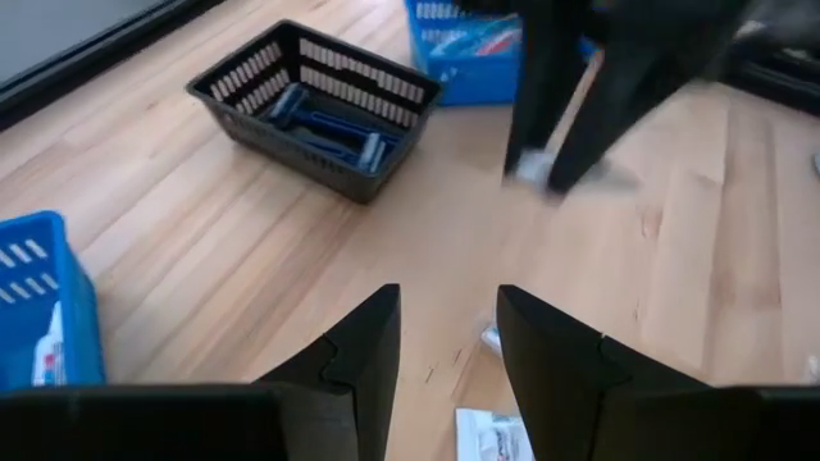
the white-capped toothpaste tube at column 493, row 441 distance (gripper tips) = 0.146 m
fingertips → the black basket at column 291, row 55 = 0.317 m
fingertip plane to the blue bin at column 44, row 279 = 0.112 m
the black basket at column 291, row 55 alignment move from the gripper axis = left by 0.115 m, up by 0.078 m
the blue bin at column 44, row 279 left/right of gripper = left
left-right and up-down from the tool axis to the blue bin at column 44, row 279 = left by 0.219 m, down by 0.048 m
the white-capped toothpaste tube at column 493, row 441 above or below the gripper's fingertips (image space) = below
